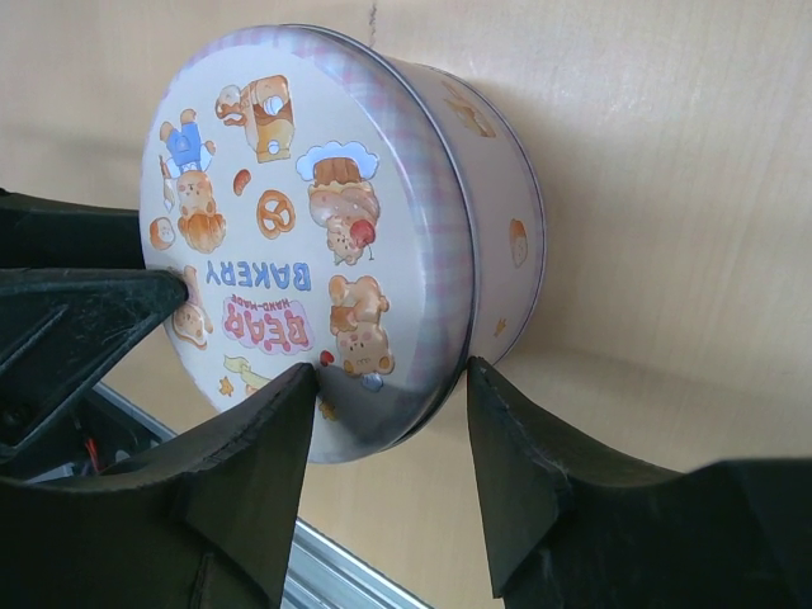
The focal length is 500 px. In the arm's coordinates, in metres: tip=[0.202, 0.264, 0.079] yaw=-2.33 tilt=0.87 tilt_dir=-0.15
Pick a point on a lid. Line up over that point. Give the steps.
Lid: at (302, 203)
Where the gripper would land: (390, 372)
Offset right in the image: about -0.018 m
Offset up in the image: about 0.049 m
Image right, in the arm's axes = (cos(yaw), sin(yaw)) = (cos(-2.33), sin(-2.33)) = (-0.688, -0.725)
Image up, in the arm's axes = (-sin(yaw), cos(yaw)) = (0.725, -0.688)
Move = offset right * image right + offset up * image up = -0.018 * (-0.688, -0.725) + 0.049 * (0.725, -0.688) = (0.048, -0.021) m
New position = tip + move = (0.202, 0.264) + (0.048, -0.021) = (0.250, 0.243) m
Distance to move = sqrt(0.048^2 + (-0.021)^2) = 0.052 m
Lined up already (within 0.02 m)? 0.052 >= 0.02, so no
